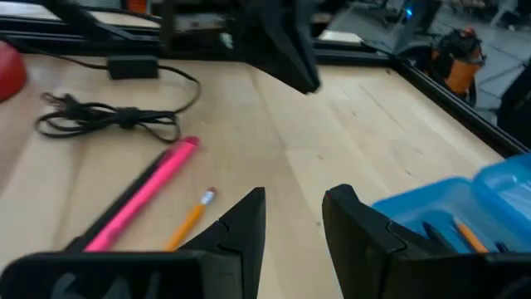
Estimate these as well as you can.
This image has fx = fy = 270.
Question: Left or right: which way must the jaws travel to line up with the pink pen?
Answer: left

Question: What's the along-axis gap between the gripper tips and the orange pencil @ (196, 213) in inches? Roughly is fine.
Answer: 3

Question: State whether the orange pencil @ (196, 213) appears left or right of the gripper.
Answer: left

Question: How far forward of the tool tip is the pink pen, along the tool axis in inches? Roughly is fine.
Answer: 5

